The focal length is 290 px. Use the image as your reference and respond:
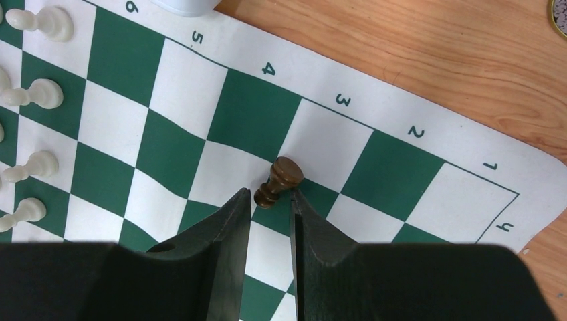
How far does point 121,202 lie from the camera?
17.2 cm

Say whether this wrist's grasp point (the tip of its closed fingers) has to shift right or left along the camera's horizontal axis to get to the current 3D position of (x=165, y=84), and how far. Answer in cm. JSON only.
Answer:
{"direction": "left", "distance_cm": 5.2}

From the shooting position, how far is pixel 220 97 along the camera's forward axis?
0.14 meters

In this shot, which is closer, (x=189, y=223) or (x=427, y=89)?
(x=427, y=89)

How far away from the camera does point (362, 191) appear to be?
0.481 feet

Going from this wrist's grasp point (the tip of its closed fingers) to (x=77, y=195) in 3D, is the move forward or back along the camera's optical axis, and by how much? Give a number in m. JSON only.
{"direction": "forward", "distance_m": 0.027}

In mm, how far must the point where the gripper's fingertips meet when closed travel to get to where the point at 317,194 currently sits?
25

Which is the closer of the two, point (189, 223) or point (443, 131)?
point (443, 131)

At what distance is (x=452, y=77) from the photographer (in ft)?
0.41

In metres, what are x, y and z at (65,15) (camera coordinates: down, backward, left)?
(-0.070, -0.139, 0.105)

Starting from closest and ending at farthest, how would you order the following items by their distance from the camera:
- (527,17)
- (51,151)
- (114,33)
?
(527,17) < (114,33) < (51,151)

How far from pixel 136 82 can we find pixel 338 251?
132 millimetres

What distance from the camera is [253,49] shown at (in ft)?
0.43

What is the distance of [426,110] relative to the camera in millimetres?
130

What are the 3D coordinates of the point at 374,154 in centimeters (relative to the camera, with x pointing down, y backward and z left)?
(-0.2, -14.0, -4.5)

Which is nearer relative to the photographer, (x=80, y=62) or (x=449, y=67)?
(x=449, y=67)

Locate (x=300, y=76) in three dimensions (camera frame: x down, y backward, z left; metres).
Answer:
(-0.038, -0.133, -0.009)

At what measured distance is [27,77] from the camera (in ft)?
0.51

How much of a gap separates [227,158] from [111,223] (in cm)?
9.1

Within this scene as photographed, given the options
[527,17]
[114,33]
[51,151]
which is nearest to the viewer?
[527,17]

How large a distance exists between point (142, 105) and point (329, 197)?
0.11 m

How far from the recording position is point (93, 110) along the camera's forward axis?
0.509 ft

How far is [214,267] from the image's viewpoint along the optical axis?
0.07 m

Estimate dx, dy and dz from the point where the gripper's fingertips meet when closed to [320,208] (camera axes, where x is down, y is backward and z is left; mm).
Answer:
(7, -4, -27)

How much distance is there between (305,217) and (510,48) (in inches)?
4.33

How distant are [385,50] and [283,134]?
59 mm

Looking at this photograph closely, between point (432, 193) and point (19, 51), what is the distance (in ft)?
0.74
